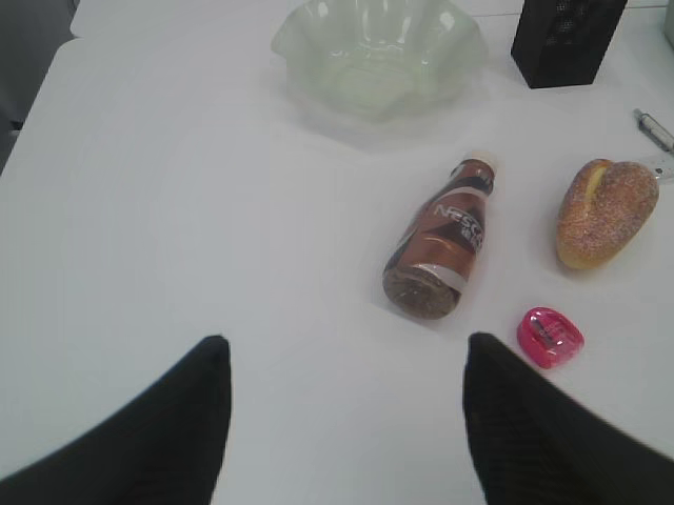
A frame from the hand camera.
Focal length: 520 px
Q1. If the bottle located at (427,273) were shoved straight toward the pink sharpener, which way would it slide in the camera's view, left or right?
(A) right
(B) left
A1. (A)

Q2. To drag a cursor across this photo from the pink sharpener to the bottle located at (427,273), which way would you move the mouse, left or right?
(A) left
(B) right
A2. (A)

